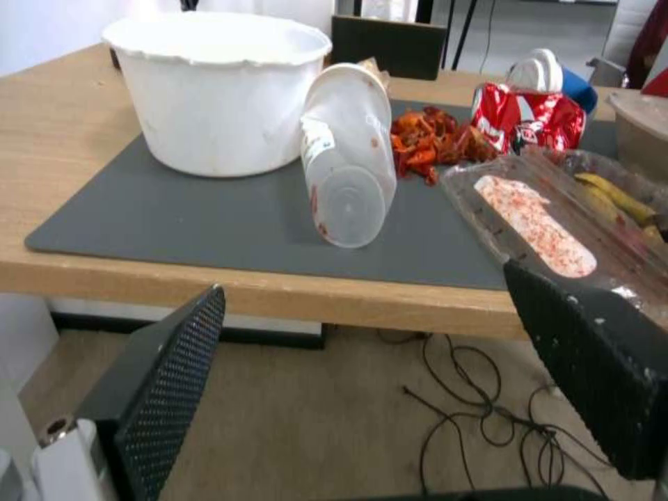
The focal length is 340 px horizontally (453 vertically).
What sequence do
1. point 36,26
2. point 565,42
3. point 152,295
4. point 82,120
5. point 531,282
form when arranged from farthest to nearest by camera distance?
point 565,42, point 36,26, point 82,120, point 152,295, point 531,282

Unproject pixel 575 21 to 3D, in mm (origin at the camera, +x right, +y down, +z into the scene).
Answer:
(1765, -1263, 2416)

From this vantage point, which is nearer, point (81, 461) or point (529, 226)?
point (81, 461)

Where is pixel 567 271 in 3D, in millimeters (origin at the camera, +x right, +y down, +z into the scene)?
(177, 10, 251)

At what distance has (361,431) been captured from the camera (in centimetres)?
101.9

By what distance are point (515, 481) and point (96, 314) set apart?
140.4 cm

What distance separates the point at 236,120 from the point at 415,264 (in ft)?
0.619

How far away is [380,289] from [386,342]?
3.416 ft

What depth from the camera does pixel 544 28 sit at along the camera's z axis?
96.25 inches

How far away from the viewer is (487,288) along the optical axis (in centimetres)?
25.6

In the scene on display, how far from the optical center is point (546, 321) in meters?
0.094

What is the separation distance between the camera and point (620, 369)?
7.0 cm

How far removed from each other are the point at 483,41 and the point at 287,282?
2.820 metres

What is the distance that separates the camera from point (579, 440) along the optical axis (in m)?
1.056

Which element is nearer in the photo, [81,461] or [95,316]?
[81,461]

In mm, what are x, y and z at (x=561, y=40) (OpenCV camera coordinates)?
(1706, -1187, 2478)

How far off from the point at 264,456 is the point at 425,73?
841mm

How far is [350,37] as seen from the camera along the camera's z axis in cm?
67.9

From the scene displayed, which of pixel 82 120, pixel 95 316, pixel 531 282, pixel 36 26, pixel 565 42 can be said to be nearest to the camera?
pixel 531 282

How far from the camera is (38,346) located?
1084 millimetres

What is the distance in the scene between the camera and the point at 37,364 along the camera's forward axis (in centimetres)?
109.2

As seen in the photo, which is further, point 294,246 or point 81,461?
point 294,246

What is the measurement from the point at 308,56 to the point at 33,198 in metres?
0.270
